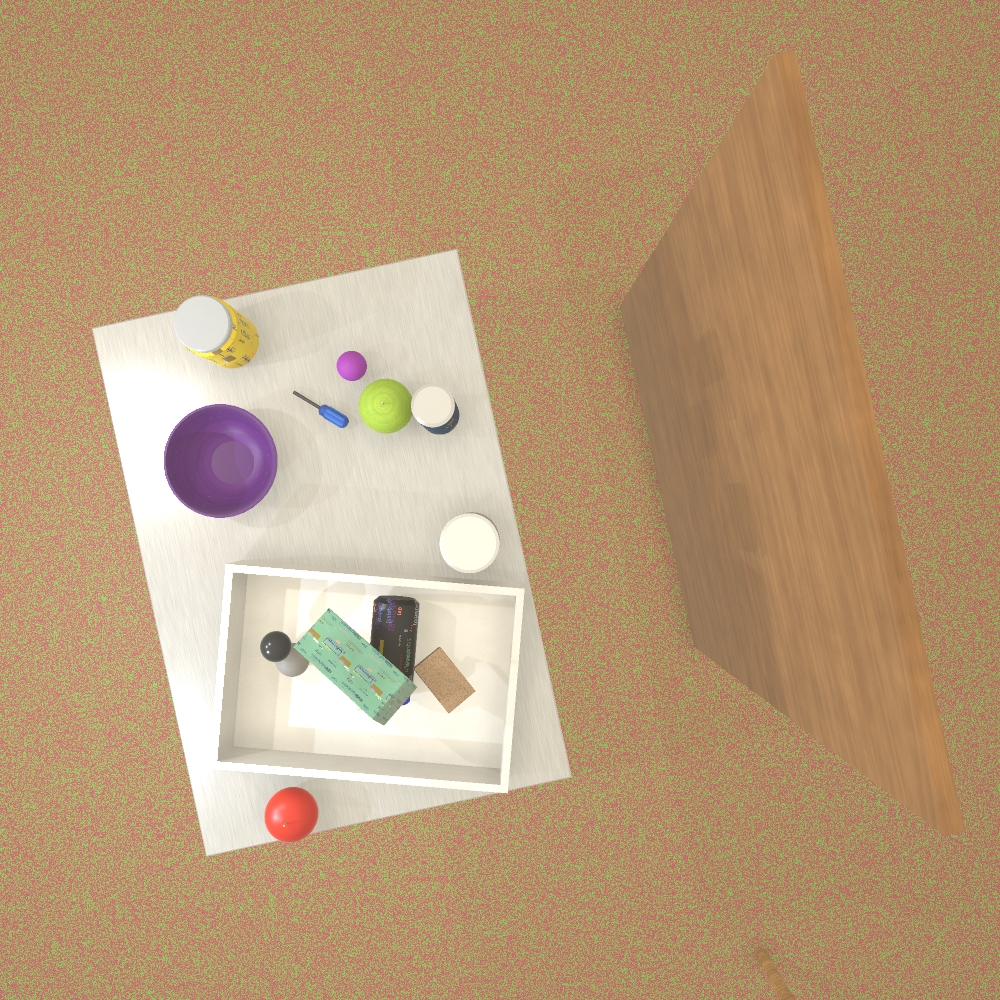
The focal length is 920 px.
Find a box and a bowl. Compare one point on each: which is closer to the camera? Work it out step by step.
Box: pixel (355, 667), depth ≈ 110.4 cm
Bowl: pixel (220, 460), depth ≈ 124.2 cm
Compare the depths: 110.4 < 124.2
Closer: box
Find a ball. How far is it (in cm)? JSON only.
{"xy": [275, 646], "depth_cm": 117.0}
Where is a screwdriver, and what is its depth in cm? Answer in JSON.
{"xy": [328, 412], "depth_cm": 123.0}
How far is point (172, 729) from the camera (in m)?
1.989
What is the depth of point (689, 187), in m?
1.989
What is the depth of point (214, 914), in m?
1.988
